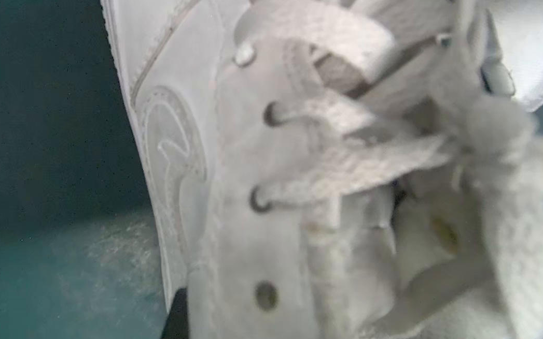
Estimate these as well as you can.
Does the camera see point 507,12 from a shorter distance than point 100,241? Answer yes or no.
no
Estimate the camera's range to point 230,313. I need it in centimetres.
6 centimetres
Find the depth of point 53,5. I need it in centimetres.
11 centimetres
